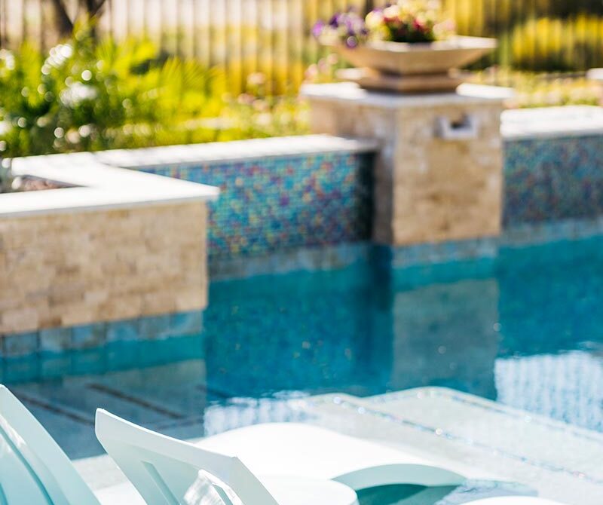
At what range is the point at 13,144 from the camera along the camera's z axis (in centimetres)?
1031

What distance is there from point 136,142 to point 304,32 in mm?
5752

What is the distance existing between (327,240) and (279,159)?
2.80 ft

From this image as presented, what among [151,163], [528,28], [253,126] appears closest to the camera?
[151,163]

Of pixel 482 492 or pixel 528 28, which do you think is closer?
pixel 482 492

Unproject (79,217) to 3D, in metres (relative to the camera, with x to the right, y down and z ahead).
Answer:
(-1.32, -0.21, 7.97)

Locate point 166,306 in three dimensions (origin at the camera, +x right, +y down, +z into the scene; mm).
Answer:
(-841, 335, 8336)

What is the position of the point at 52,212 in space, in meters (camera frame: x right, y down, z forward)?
(-1.45, -0.24, 7.82)

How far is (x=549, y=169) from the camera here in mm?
11875

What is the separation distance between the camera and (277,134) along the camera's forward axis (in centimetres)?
1176

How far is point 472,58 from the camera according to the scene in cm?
1110

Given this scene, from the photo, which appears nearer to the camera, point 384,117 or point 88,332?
point 88,332

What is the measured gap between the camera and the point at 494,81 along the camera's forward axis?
1516 cm

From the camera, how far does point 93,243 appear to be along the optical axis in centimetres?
805

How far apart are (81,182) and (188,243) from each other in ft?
2.96

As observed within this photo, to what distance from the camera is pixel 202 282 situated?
8469mm

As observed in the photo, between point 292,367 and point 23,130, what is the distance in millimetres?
3468

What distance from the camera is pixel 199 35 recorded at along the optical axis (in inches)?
595

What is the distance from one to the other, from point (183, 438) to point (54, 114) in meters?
4.39

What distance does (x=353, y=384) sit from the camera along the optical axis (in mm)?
7773

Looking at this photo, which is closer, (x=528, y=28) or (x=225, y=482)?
(x=225, y=482)

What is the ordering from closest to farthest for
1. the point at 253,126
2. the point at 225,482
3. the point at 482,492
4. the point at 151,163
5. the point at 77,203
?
1. the point at 225,482
2. the point at 482,492
3. the point at 77,203
4. the point at 151,163
5. the point at 253,126

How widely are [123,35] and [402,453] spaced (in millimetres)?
9807
